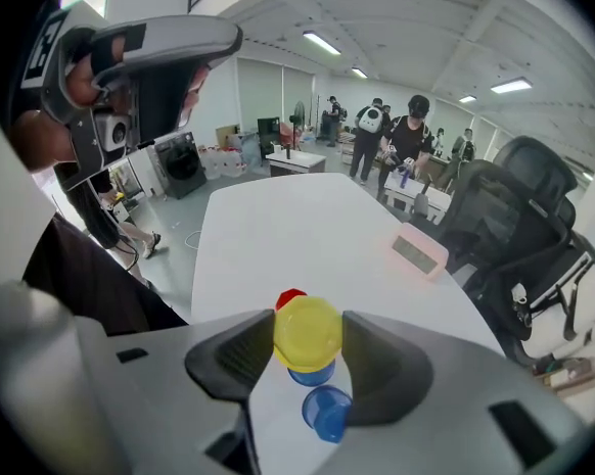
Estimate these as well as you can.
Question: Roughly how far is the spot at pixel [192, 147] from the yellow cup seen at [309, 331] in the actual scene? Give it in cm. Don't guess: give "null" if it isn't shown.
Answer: roughly 273.7 centimeters

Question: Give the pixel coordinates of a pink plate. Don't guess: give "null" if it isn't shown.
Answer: null

